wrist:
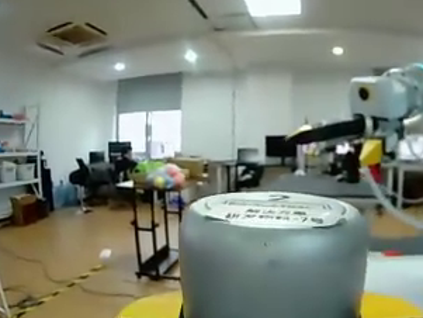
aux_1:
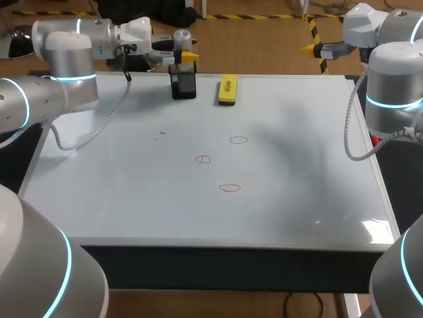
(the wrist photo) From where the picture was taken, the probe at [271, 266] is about 0.06 metres away.
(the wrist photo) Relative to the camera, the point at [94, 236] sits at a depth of 3.23 metres.
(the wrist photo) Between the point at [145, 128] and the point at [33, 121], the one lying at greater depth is the point at [145, 128].
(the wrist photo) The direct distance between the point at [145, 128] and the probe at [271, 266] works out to 5.37 metres.
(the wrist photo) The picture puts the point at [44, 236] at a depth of 3.10 metres.
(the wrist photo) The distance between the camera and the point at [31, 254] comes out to 2.52 metres.
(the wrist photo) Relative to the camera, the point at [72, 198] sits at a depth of 4.95 metres.
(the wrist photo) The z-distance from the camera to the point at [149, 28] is 3.73 metres.
